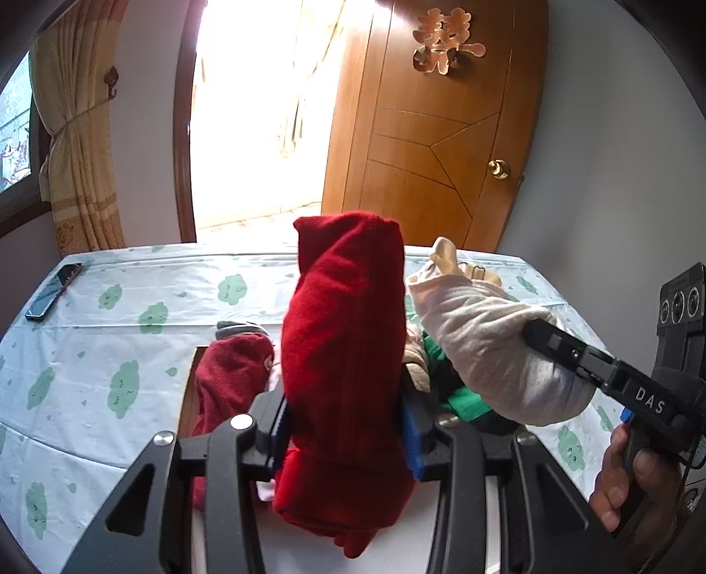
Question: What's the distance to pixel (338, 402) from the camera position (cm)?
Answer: about 9.3 centimeters

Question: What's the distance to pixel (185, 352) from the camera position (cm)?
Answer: about 26.2 centimeters

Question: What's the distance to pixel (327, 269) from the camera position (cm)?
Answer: about 10.4 centimeters

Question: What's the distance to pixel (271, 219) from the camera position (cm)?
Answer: about 267.5 centimeters

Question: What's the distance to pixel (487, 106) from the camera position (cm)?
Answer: about 63.4 centimeters

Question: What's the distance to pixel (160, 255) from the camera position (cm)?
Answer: about 40.2 centimeters

